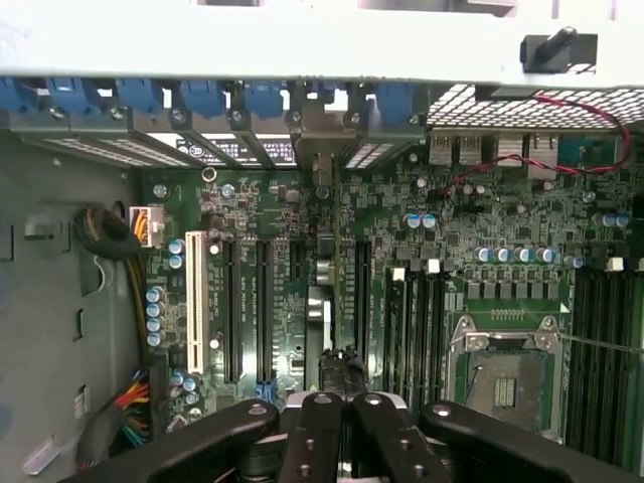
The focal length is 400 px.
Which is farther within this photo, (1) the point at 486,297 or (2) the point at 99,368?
(1) the point at 486,297

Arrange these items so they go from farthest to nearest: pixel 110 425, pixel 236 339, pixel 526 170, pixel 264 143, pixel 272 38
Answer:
1. pixel 236 339
2. pixel 526 170
3. pixel 110 425
4. pixel 264 143
5. pixel 272 38

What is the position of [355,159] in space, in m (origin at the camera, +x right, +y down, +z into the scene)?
(0.017, -0.043, 0.197)

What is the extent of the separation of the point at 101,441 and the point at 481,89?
8.64 inches

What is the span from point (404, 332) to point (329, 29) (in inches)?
7.74

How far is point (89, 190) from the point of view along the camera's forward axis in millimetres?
196

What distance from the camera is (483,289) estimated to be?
0.251m

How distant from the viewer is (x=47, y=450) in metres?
0.167

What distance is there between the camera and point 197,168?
243 millimetres

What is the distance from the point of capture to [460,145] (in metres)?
0.232

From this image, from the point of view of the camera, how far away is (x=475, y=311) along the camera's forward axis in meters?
0.254

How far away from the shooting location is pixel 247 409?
0.101 metres

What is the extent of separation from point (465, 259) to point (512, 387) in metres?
0.091

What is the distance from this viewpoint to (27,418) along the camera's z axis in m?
0.155

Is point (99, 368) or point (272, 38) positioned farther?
point (99, 368)

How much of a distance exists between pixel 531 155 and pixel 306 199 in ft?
0.431

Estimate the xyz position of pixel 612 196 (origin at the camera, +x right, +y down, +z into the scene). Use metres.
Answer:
(0.188, -0.032, 0.253)

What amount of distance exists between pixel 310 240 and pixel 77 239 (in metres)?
0.125

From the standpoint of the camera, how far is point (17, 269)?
0.490 ft

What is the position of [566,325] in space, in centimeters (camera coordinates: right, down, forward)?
(16.0, 5.2, 25.7)

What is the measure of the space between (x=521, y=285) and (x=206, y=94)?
21.9cm

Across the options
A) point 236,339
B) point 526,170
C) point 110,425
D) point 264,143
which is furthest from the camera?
point 236,339

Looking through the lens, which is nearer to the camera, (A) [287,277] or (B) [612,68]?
(B) [612,68]
